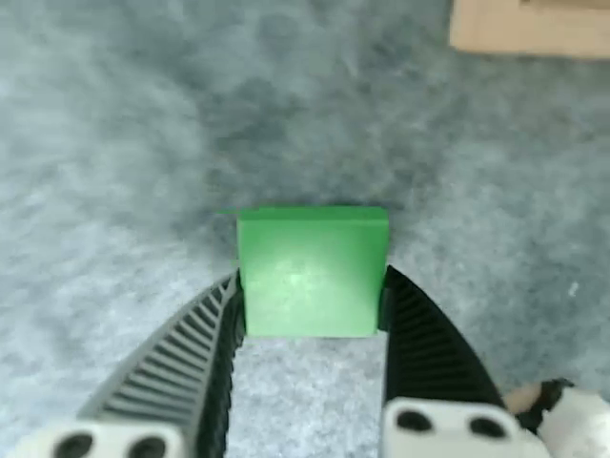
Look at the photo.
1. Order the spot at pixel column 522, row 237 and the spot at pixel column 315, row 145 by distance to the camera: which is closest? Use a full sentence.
Weighing the spot at pixel column 522, row 237 against the spot at pixel column 315, row 145 for camera distance, the nearer is the spot at pixel column 315, row 145.
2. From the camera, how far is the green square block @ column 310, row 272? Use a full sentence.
The distance from the camera to the green square block @ column 310, row 272 is 113 millimeters.
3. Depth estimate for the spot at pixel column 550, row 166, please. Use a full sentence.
The range from the camera to the spot at pixel column 550, row 166 is 118 millimeters.
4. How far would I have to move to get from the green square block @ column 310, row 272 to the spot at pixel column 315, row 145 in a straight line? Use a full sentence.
From the green square block @ column 310, row 272 to the spot at pixel column 315, row 145 it is 33 millimeters.
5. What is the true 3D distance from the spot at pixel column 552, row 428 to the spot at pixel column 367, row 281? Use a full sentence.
distance from the spot at pixel column 552, row 428 to the spot at pixel column 367, row 281 is roughly 119 millimeters
